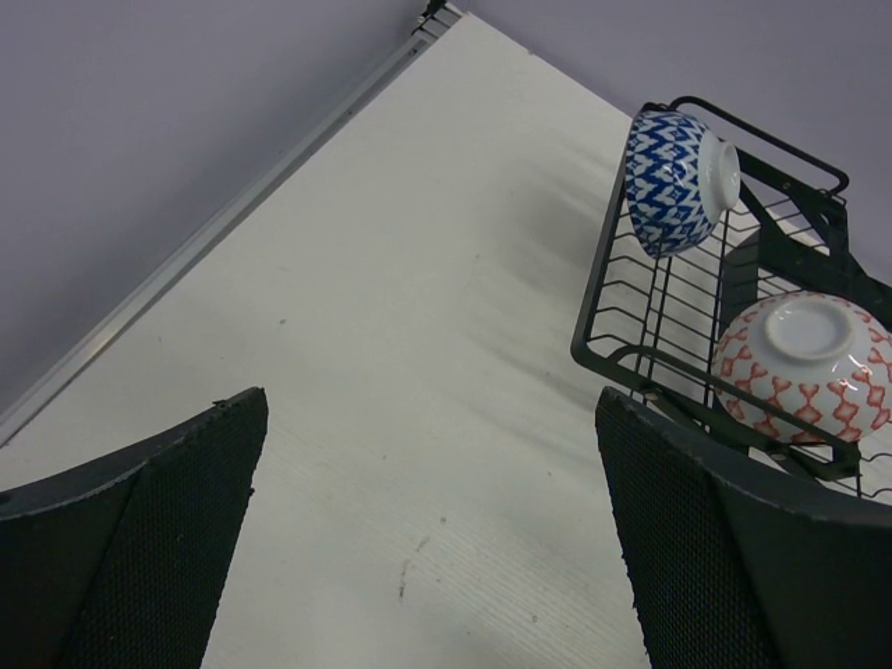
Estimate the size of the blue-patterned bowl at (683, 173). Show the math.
True size ≈ 9.7 cm
Opposite edges: (682, 114), (682, 250)
Apparent size = 250 − 114 = 136 px
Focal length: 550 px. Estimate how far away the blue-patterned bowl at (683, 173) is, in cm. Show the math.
Depth = focal length × true size / apparent size = 550 × 9.7 / 136 = 39.2 cm
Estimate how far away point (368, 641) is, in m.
0.349
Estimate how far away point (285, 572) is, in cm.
35.4
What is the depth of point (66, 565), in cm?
7.4
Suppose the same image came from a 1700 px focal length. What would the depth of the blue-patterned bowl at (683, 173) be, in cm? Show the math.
Depth = focal length × true size / apparent size = 1700 × 9.7 / 136 = 121.2 cm
